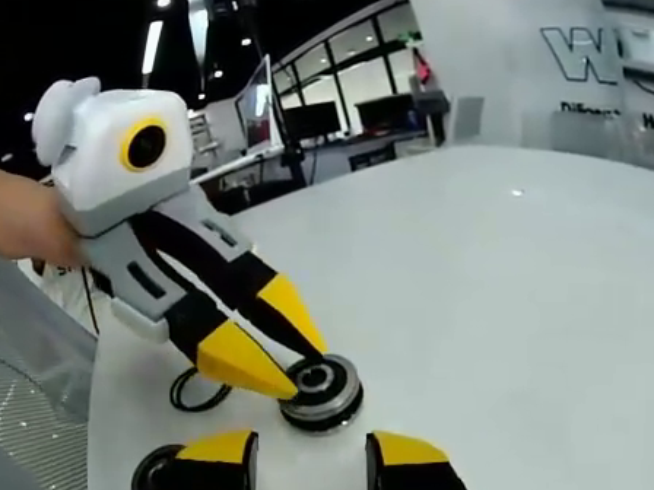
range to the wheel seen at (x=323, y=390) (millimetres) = 131
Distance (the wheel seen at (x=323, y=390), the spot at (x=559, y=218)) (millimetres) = 358
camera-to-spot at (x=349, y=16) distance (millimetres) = 2776
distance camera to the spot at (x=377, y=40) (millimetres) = 2947
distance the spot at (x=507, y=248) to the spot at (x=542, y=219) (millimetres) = 105
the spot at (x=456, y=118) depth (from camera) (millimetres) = 1541
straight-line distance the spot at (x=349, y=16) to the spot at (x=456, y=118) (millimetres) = 2275
